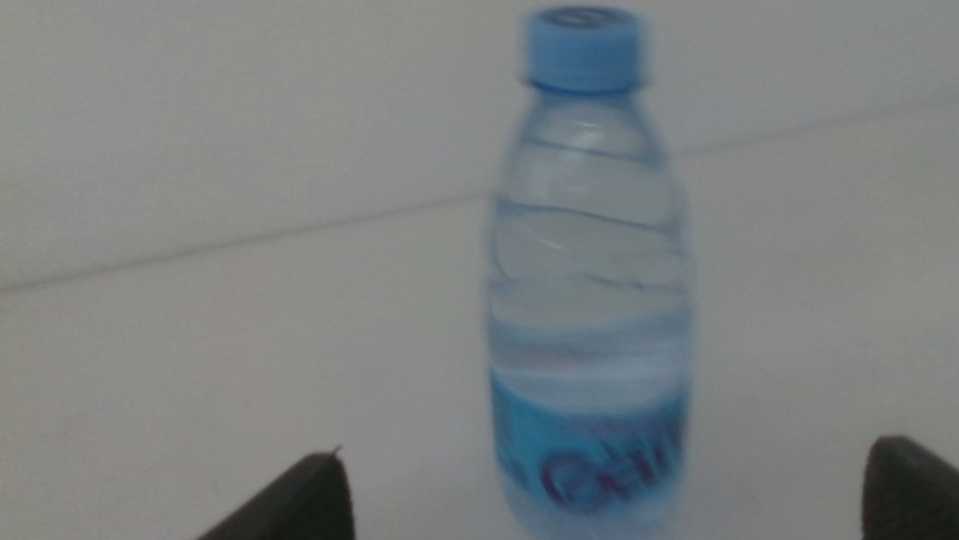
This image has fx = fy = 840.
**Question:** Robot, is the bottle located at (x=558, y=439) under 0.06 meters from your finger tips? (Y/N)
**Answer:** N

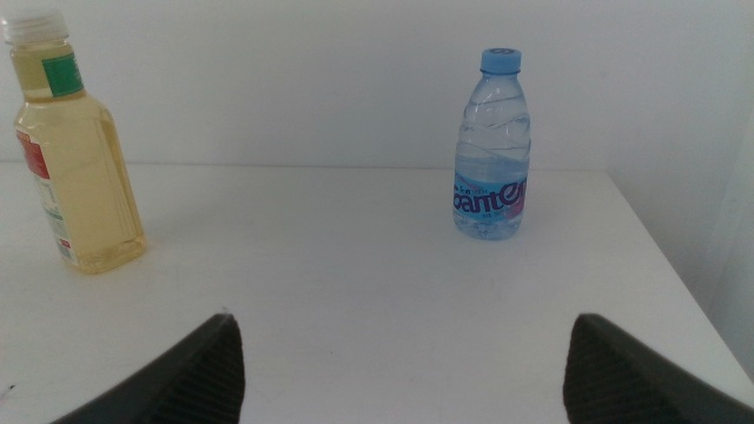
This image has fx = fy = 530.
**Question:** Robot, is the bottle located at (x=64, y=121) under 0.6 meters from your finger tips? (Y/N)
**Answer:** Y

